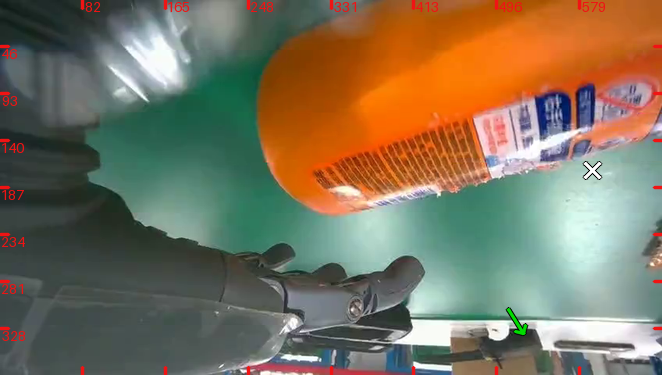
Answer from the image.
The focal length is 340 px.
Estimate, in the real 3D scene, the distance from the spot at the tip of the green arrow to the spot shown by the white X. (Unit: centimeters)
around 74.5 cm
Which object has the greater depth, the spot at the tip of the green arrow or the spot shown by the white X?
the spot at the tip of the green arrow
